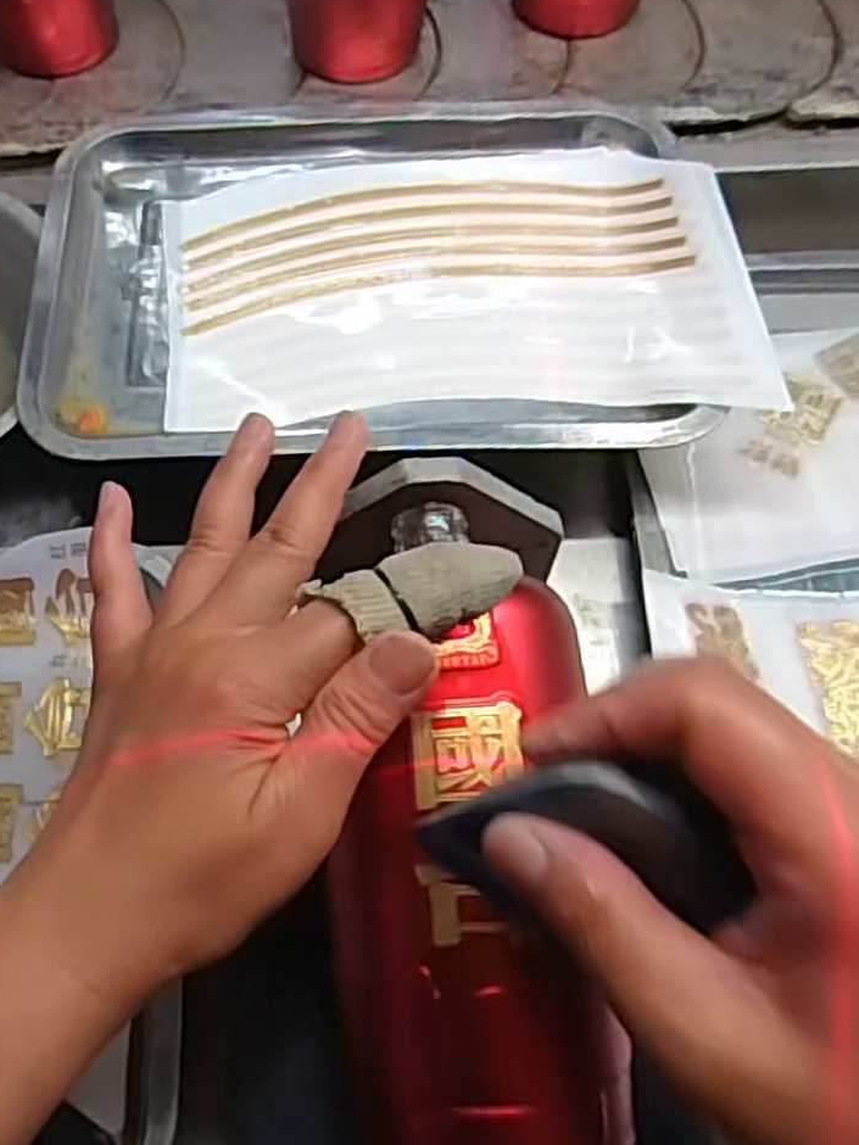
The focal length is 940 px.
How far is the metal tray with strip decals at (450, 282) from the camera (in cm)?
44.0
